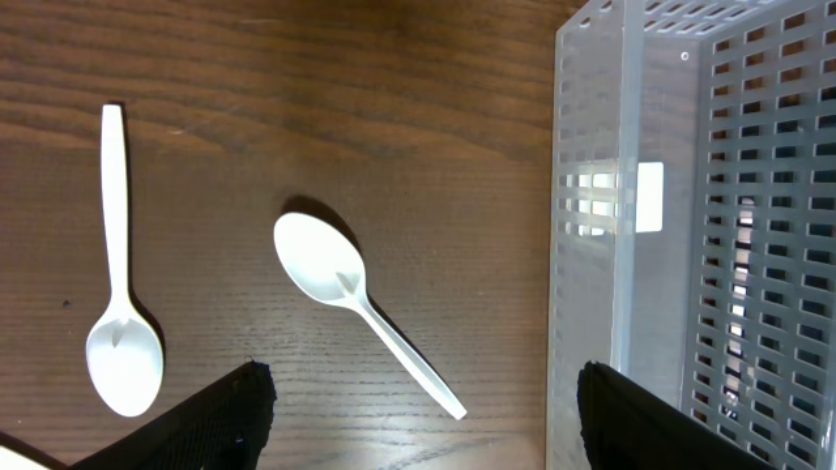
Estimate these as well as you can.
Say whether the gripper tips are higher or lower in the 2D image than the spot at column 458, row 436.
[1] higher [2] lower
[1] higher
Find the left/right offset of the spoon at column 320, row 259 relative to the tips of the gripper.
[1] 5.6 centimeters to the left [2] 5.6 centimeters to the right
[1] 5.6 centimeters to the left
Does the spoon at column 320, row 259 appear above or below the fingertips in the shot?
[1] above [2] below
[1] above
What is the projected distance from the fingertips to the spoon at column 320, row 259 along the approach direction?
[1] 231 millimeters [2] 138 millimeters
[2] 138 millimeters
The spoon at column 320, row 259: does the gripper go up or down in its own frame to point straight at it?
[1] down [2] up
[1] down
